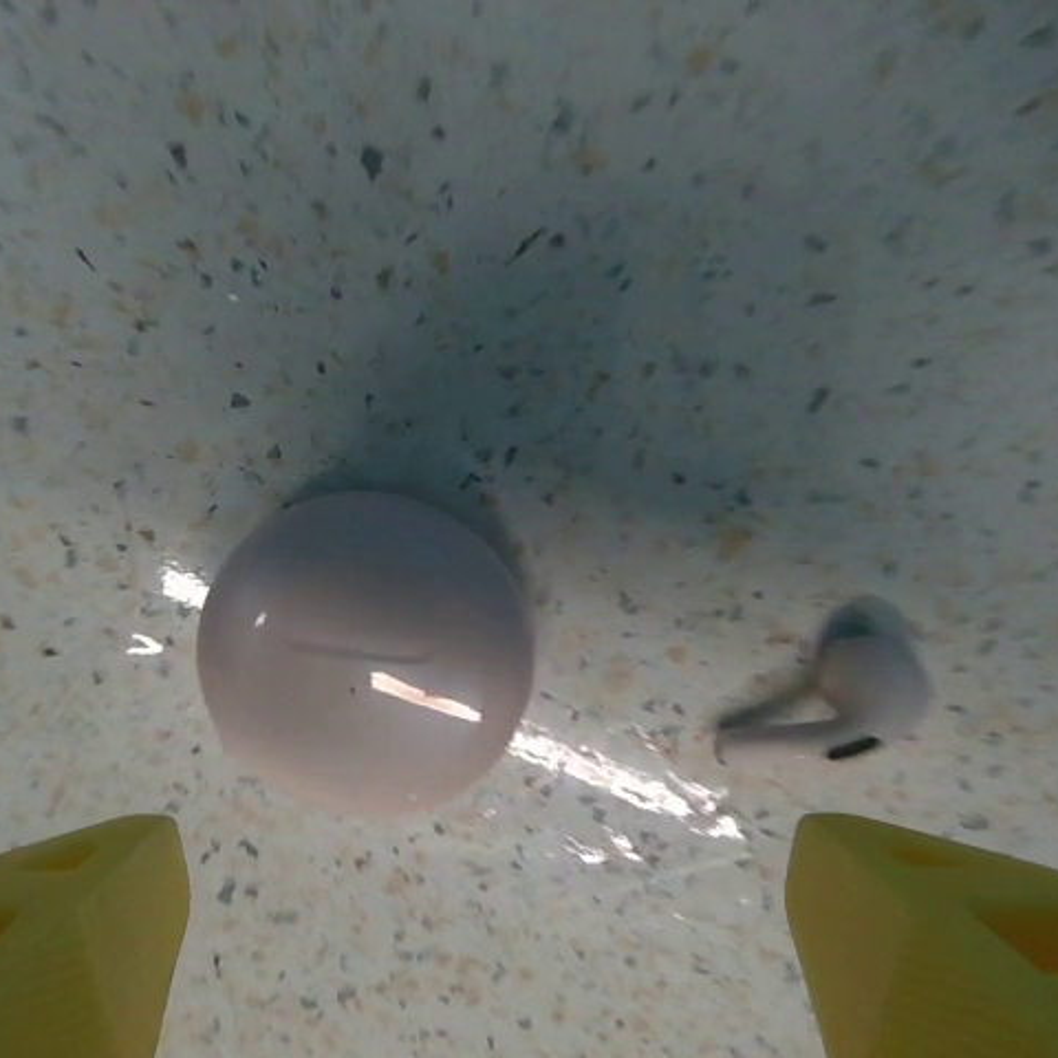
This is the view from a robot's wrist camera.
Query: Would you say the round case is wider than 10 cm?
Result: No
Query: Can you measure the blurred earbud located at (845, 695) to the round case located at (364, 644) in centimeters?
Result: approx 7.3 cm
